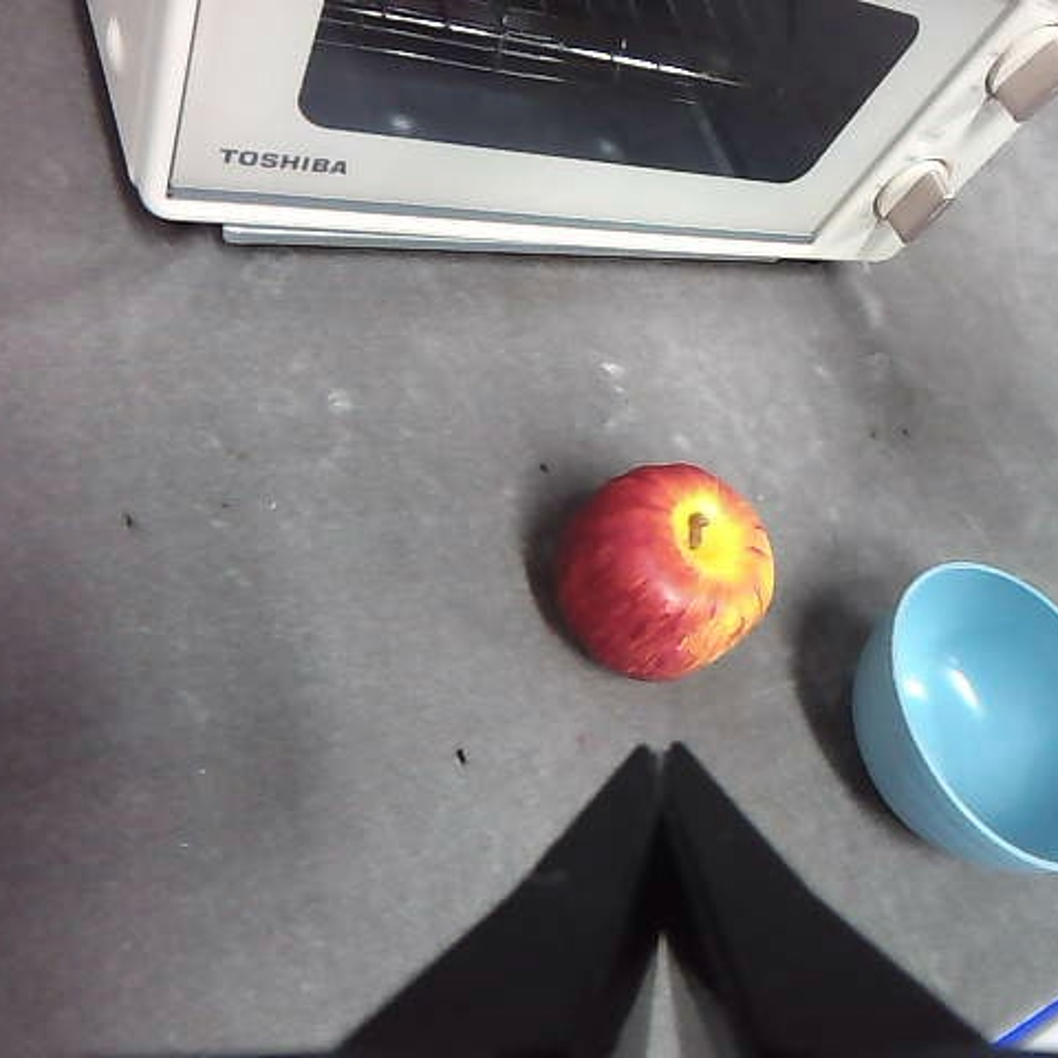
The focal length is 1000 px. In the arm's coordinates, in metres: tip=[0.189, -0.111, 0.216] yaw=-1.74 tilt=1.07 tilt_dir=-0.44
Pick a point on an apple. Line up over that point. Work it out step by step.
Apple: pixel (664, 569)
Spot straight below the gripper: (336, 1054)
Gap right in the picture ~ 0.065 m
Gap up in the picture ~ 0.135 m
Picture right, in the arm's axes = (cos(yaw), sin(yaw)) = (cos(-1.74), sin(-1.74)) = (-0.168, -0.986)
Picture up, in the arm's axes = (-sin(yaw), cos(yaw)) = (0.986, -0.168)
Move = gap right * picture right + gap up * picture up = 0.065 * (-0.168, -0.986) + 0.135 * (0.986, -0.168) = (0.122, -0.087) m
Target = tip + move = (0.189, -0.111) + (0.122, -0.087) = (0.311, -0.198) m
Distance to move = sqrt(0.122**2 + (-0.087)**2) = 0.150 m
Already lined up (within 0.02 m)? 0.150 >= 0.02, so no
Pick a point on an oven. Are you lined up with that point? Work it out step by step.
Oven: pixel (560, 87)
Spot straight below the gripper: (336, 1054)
Gap right in the picture ~ -0.002 m
Gap up in the picture ~ 0.285 m
Picture right, in the arm's axes = (cos(yaw), sin(yaw)) = (cos(-1.74), sin(-1.74)) = (-0.168, -0.986)
Picture up, in the arm's axes = (-sin(yaw), cos(yaw)) = (0.986, -0.168)
Move = gap right * picture right + gap up * picture up = -0.002 * (-0.168, -0.986) + 0.285 * (0.986, -0.168) = (0.281, -0.046) m
Target = tip + move = (0.189, -0.111) + (0.281, -0.046) = (0.470, -0.157) m
Distance to move = sqrt(0.281**2 + (-0.046)**2) = 0.285 m
Lined up (within 0.02 m)? 0.285 >= 0.02, so no
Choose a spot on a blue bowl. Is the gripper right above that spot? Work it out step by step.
Blue bowl: pixel (997, 717)
Spot straight below the gripper: (336, 1054)
Gap right in the picture ~ 0.248 m
Gap up in the picture ~ 0.145 m
Picture right, in the arm's axes = (cos(yaw), sin(yaw)) = (cos(-1.74), sin(-1.74)) = (-0.168, -0.986)
Picture up, in the arm's axes = (-sin(yaw), cos(yaw)) = (0.986, -0.168)
Move = gap right * picture right + gap up * picture up = 0.248 * (-0.168, -0.986) + 0.145 * (0.986, -0.168) = (0.101, -0.269) m
Target = tip + move = (0.189, -0.111) + (0.101, -0.269) = (0.290, -0.380) m
Distance to move = sqrt(0.101**2 + (-0.269)**2) = 0.287 m
Lined up (within 0.02 m)? 0.287 >= 0.02, so no
